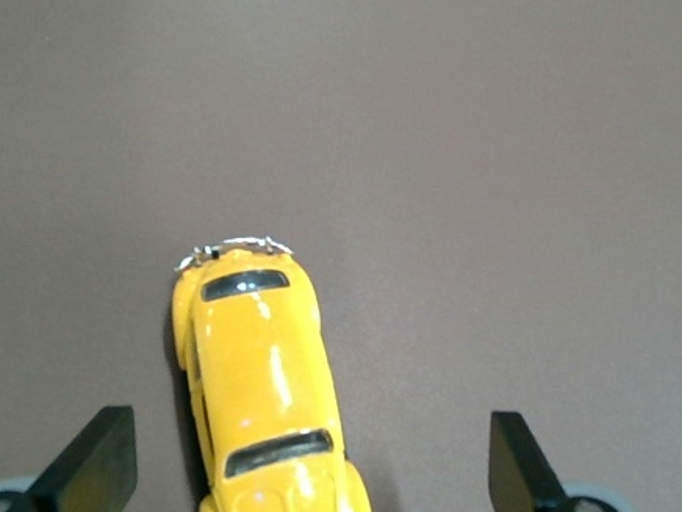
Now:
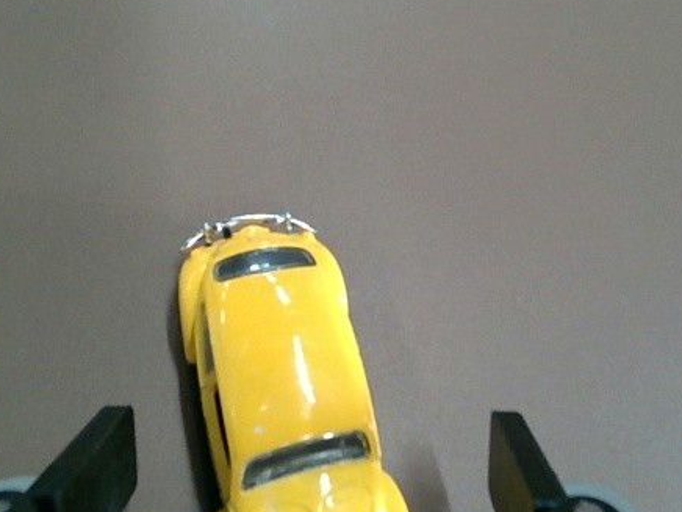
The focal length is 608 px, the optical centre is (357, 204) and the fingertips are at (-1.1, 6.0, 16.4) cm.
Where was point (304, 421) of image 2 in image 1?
[278, 420]
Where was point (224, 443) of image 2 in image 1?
[209, 439]
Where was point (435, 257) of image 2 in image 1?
[403, 272]
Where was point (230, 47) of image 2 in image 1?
[219, 80]
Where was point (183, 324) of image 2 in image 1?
[176, 336]
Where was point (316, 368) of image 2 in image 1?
[291, 375]
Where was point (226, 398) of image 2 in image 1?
[210, 401]
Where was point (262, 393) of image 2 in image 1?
[241, 397]
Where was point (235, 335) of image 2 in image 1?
[219, 347]
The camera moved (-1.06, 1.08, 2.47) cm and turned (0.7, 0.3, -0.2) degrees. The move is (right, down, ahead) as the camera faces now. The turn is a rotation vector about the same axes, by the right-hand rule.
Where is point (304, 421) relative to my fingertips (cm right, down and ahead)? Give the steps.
Match in image 1: (278, 420)
Lens distortion: small
With the camera's turn undone = (278, 420) rotated by (-0.7, -0.3, 0.2) degrees = (274, 428)
Parallax in x = 274 - 304 = -30 px
Pixels from centre = 274 - 357 = -83 px
Depth = (focal length * move right - pixels from centre * move ahead) / parallax = (608 * (-1.06) - (-83) * 2.47) / (-30) = (-644.48 - (-205.01)) / (-30) = -439.47 / (-30) = 14.6 cm
Right of the camera = (x - centre x) * depth / focal length = (304 - 357) * 14.6 / 608 = -1.3 cm
Down from the camera = (y - centre y) * depth / focal length = (421 - 204) * 14.6 / 608 = 5.2 cm
Offset = (right, down, depth) - fingertips = (-1.3, 5.2, 14.6) - (-1.1, 6.0, 16.4) = (-0.2, -0.8, -1.8) cm
Between the fingers? yes
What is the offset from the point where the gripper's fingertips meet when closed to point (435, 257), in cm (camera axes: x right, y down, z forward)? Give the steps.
Match in image 1: (403, 272)
Lens distortion: small
With the camera's turn undone = (403, 272) rotated by (-0.7, -0.3, 0.2) degrees = (400, 280)
Parallax in x = 400 - 435 = -35 px
Pixels from centre = 400 - 357 = 43 px
Depth = (focal length * move right - pixels from centre * move ahead) / parallax = (608 * (-1.06) - 43 * 2.47) / (-35) = (-644.48 - 106.21) / (-35) = -750.69 / (-35) = 21.4 cm
Right of the camera = (x - centre x) * depth / focal length = (435 - 357) * 21.4 / 608 = 2.7 cm
Down from the camera = (y - centre y) * depth / focal length = (257 - 204) * 21.4 / 608 = 1.9 cm
Offset = (right, down, depth) - fingertips = (2.7, 1.9, 21.4) - (-1.1, 6.0, 16.4) = (3.8, -4.1, 5.0) cm
Between the fingers? no
